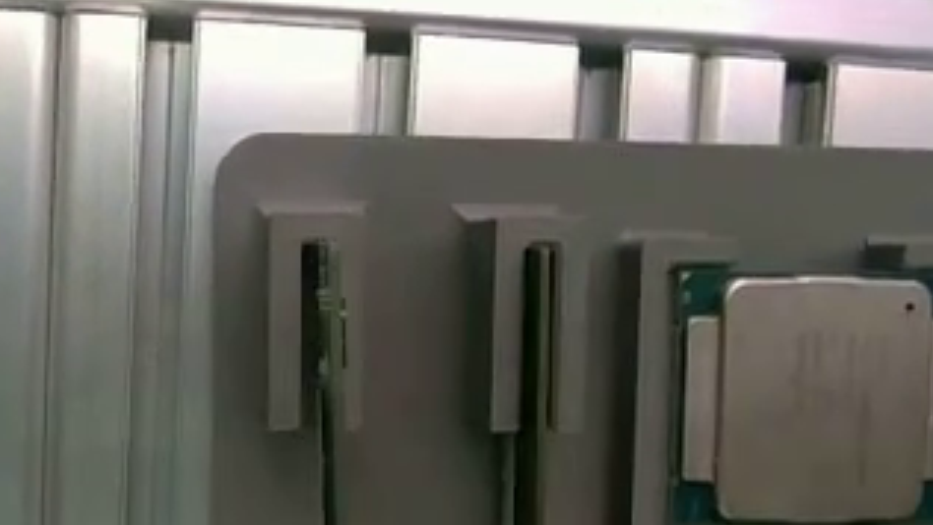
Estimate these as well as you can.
### Suppose the grey holder block at (x=296, y=225) got nudged directly toward the square silver processor at (x=822, y=402). Would it move to the left or right in the image?
Right.

### If the grey holder block at (x=296, y=225) had been mistakenly moved to exactly where the square silver processor at (x=822, y=402) is, which way would it need to go back in the image, right or left?
Left.

